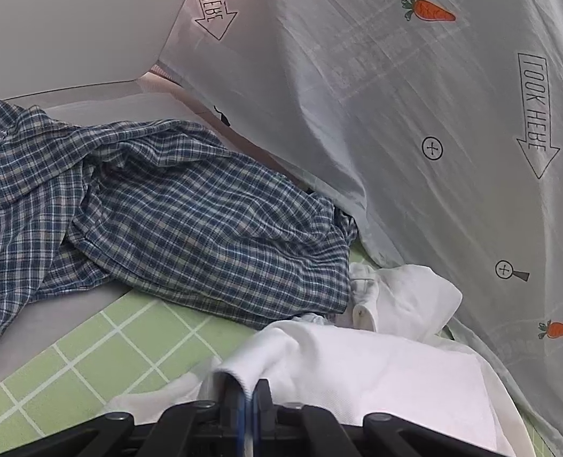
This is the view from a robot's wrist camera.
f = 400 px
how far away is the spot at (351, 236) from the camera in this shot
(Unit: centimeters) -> 47.5 cm
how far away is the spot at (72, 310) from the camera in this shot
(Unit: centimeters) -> 25.4 cm
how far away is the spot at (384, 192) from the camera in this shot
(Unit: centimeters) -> 52.4 cm
